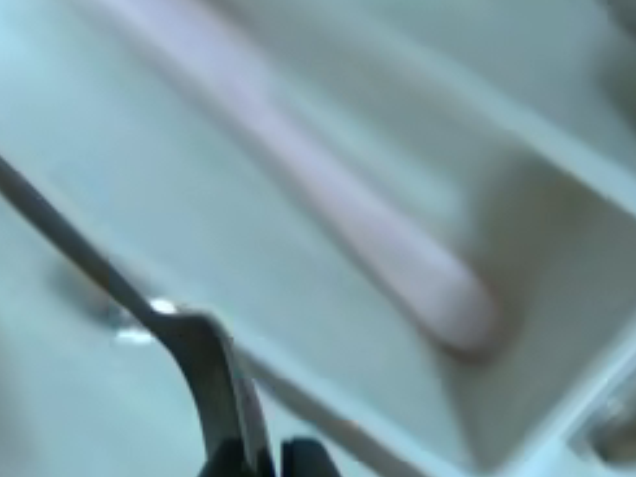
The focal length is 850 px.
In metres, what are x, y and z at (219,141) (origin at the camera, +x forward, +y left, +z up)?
(0.246, 0.029, 0.029)

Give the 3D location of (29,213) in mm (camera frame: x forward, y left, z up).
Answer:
(261, 91, 8)

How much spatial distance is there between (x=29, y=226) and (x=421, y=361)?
0.428ft

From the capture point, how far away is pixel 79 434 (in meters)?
0.267

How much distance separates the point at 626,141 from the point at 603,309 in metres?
0.040

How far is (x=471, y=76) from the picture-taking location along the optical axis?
18.9 centimetres

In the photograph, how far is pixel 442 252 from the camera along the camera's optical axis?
0.242 metres

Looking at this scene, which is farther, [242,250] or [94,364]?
[94,364]

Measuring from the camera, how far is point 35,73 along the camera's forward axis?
0.246m

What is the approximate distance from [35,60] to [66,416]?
0.112 meters

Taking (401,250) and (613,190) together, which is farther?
(401,250)

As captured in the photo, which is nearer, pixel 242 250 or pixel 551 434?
pixel 551 434

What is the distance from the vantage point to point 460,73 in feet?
0.619

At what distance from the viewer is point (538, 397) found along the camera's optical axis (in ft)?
0.698

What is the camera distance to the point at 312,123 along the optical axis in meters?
0.238

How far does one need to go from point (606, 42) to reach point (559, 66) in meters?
0.012

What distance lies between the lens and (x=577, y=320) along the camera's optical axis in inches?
8.32

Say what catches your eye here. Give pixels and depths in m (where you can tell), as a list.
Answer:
- pale pink utensil (276, 141): 0.242 m
- thin metal utensil (53, 234)
